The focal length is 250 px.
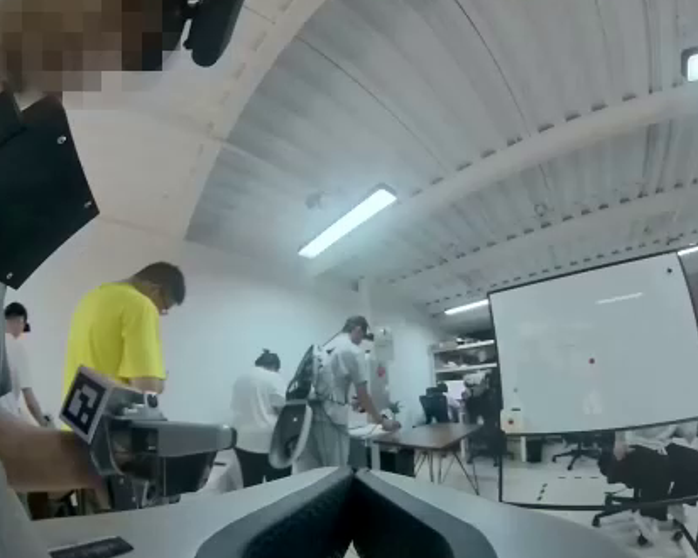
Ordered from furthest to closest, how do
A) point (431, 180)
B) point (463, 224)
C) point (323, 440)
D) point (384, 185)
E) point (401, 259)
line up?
point (401, 259), point (463, 224), point (431, 180), point (384, 185), point (323, 440)

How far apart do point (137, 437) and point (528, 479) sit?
4.190 m

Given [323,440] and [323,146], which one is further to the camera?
[323,146]

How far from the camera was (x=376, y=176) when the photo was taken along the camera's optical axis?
288.7 centimetres

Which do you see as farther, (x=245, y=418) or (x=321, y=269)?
(x=321, y=269)

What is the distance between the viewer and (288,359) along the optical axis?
12.165 ft

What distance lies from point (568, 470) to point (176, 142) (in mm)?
6124

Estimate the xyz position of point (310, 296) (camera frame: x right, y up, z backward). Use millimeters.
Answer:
(-681, -300, -4476)

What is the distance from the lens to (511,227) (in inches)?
145.88

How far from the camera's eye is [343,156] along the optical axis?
2.612 meters

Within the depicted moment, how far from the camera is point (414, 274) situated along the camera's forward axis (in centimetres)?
521.0

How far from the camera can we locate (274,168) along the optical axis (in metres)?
2.600

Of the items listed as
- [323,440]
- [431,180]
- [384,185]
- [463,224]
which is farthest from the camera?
[463,224]

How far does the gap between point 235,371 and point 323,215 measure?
238.7 centimetres

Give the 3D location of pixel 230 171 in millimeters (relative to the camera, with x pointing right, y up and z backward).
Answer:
(-1254, 1192, -2632)

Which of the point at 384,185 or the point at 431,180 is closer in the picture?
the point at 384,185

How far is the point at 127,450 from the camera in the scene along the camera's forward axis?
0.640 feet

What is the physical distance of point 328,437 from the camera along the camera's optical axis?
5.825 ft

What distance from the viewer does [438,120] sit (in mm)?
2215

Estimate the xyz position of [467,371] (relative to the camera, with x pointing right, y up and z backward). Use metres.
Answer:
(2.932, -2.176, -5.683)

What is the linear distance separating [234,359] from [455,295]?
214.08 inches

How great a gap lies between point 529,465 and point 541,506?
262.4cm

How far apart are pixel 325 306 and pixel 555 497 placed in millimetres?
4393
